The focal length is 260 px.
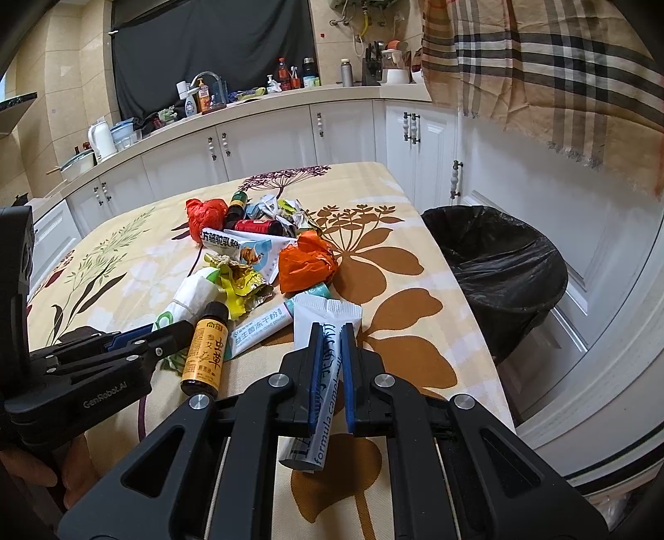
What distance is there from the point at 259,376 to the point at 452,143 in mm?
762

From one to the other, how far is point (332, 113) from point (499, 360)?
3.712 feet

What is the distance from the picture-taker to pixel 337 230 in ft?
0.878

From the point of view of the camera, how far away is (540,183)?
1.188 ft

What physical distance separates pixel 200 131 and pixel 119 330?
110.5 cm

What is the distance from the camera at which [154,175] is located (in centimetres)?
100.1

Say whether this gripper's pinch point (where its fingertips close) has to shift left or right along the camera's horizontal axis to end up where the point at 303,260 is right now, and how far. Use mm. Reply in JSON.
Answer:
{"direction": "left", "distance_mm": 22}

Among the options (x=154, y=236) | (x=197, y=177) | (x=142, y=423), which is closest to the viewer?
(x=142, y=423)

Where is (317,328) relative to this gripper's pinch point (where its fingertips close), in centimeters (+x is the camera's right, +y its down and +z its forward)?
(-0.8, -0.9, -1.6)

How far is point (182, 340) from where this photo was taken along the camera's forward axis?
0.144 m

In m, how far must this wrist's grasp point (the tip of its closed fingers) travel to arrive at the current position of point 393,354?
0.043

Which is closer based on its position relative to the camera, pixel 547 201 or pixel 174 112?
pixel 547 201

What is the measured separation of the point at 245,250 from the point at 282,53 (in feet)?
5.637

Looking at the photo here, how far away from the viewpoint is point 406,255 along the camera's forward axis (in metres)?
0.220

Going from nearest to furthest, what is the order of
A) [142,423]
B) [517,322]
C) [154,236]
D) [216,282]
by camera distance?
[142,423], [216,282], [517,322], [154,236]

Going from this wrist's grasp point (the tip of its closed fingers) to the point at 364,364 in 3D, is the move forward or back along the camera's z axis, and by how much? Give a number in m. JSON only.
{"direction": "back", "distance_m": 0.040}

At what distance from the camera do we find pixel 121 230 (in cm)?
39.2

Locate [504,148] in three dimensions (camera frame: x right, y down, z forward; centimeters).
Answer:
(38.5, -26.9, 43.4)

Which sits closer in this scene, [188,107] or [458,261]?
[458,261]

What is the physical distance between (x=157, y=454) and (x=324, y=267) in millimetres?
151

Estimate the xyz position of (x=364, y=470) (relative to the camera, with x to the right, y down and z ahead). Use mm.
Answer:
(15, 98, 95)

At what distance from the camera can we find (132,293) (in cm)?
22.2

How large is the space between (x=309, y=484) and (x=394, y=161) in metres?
1.221

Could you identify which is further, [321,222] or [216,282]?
[321,222]

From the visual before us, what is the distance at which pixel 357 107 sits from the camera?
1016 mm

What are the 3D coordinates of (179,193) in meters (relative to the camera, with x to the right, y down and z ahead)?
(-0.784, -0.379, 1.095)

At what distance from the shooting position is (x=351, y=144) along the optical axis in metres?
1.127
